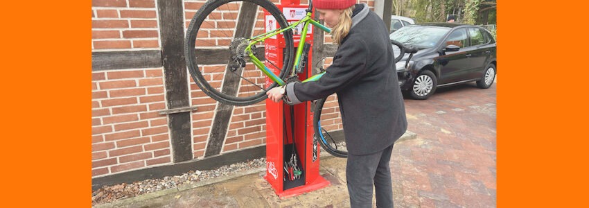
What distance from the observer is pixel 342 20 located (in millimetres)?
2125

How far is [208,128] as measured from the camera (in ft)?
11.9

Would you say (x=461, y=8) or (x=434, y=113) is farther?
(x=461, y=8)

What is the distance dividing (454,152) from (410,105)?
2566 millimetres

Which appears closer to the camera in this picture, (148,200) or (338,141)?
(148,200)

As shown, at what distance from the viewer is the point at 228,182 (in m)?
3.53

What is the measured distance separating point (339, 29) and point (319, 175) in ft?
6.23

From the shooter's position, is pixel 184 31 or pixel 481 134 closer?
pixel 184 31

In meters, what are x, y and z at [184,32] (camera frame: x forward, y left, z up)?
(3.23, 0.99, 0.64)

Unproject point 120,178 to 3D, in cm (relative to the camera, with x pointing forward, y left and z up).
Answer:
(337, 164, -70)

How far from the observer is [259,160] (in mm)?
4020

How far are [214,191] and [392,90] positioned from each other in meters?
1.98

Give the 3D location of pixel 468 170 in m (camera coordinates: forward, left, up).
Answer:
(3.97, -1.94, -0.74)

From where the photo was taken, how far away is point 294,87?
7.93 ft

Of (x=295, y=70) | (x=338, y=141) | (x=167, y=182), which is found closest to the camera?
(x=295, y=70)

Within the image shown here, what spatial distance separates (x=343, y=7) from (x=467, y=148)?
11.3 feet

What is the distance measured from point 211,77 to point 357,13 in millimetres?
1810

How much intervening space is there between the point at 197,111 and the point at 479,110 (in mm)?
5560

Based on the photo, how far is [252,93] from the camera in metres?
3.79

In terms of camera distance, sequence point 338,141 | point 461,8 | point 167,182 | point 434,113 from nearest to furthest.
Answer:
point 167,182 < point 338,141 < point 434,113 < point 461,8

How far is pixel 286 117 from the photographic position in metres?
3.29

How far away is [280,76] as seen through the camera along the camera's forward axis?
9.33ft

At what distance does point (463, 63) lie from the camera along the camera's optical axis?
7.84m
